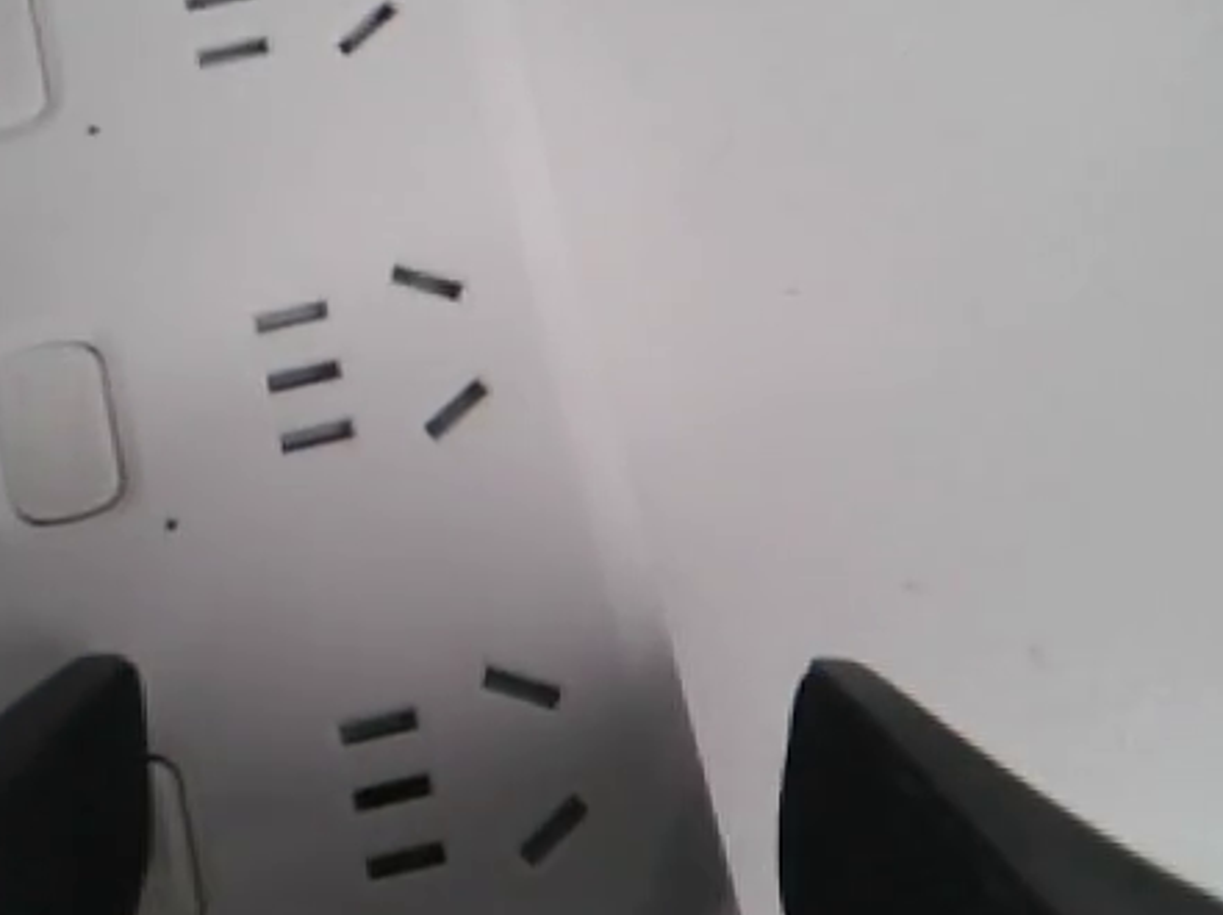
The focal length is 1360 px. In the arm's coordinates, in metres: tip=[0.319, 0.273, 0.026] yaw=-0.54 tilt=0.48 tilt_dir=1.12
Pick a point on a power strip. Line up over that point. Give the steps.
Power strip: pixel (237, 433)
Spot straight below the gripper: (465, 812)
Error right in the image ≈ -0.024 m
Error up in the image ≈ 0.036 m
Image right, in the arm's axes = (cos(yaw), sin(yaw)) = (cos(-0.54), sin(-0.54)) = (0.858, -0.514)
Image up, in the arm's axes = (-sin(yaw), cos(yaw)) = (0.514, 0.858)
Move = error right × image right + error up × image up = -0.024 × (0.858, -0.514) + 0.036 × (0.514, 0.858) = (-0.002, 0.043) m
Target = tip + move = (0.319, 0.273) + (-0.002, 0.043) = (0.317, 0.316) m
Length of the move = √((-0.002)² + 0.043²) = 0.043 m
Already lined up (within 0.02 m)? 0.043 ≥ 0.02, so no
